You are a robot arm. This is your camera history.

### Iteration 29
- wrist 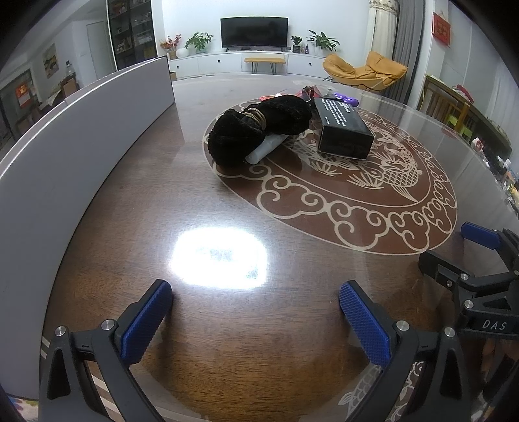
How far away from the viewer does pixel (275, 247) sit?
Approximately 5.2 in
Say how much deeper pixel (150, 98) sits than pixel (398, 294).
Approximately 4.8 in

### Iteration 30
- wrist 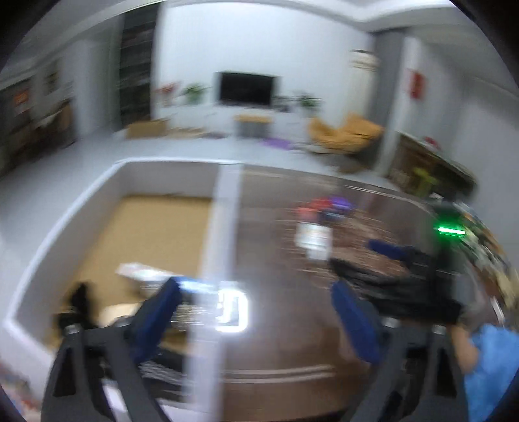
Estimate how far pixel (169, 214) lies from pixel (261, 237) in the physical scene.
Approximately 7.7 in
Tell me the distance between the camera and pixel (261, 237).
Approximately 15.0 in

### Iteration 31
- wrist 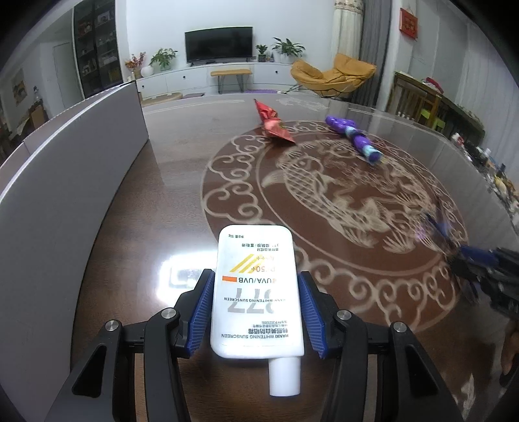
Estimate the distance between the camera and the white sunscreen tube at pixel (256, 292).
Approximately 4.0 in

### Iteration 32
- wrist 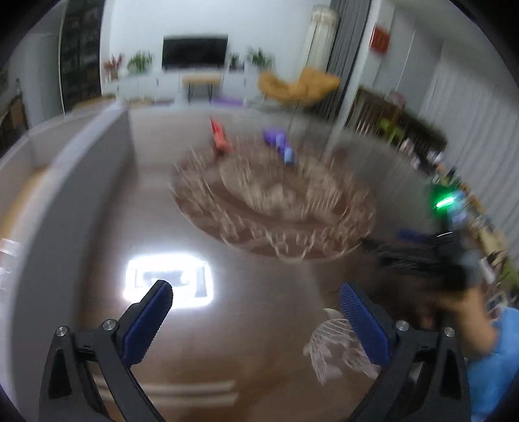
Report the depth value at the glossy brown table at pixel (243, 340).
Approximately 5.9 in
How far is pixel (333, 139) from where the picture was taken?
Approximately 19.7 in
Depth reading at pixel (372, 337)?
Approximately 2.5 in
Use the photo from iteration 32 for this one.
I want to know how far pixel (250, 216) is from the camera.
Approximately 9.7 in
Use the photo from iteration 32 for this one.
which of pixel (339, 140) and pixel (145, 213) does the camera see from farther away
Pixel (339, 140)
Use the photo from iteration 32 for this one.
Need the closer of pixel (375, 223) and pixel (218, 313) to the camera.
Pixel (218, 313)
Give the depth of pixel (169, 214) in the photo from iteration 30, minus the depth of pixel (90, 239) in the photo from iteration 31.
10.1 in
